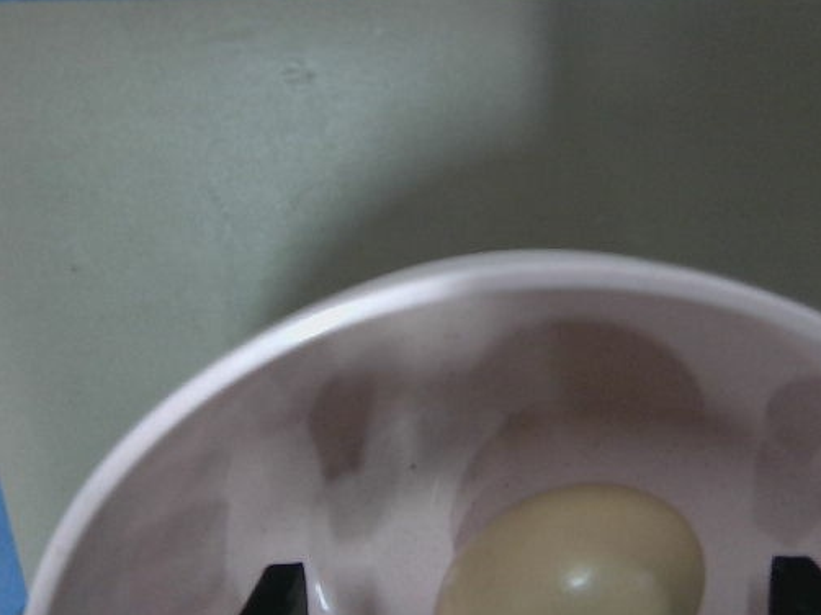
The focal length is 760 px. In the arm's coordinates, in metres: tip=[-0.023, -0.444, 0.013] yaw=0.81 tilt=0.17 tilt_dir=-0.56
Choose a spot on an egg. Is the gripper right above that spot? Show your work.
Egg: pixel (569, 594)
Spot straight below the gripper: (532, 580)
Error right in the image ≈ 0.007 m
Error up in the image ≈ 0.006 m
Image right, in the arm's axes = (cos(yaw), sin(yaw)) = (cos(0.81), sin(0.81)) = (0.689, 0.724)
Image up, in the arm's axes = (-sin(yaw), cos(yaw)) = (-0.724, 0.689)
Move = error right × image right + error up × image up = 0.007 × (0.689, 0.724) + 0.006 × (-0.724, 0.689) = (0.000, 0.009) m
Target = tip + move = (-0.023, -0.444) + (0.000, 0.009) = (-0.023, -0.435) m
Length of the move = √(0.000² + 0.009²) = 0.009 m
Lined up (within 0.02 m)? 0.009 < 0.02, so yes
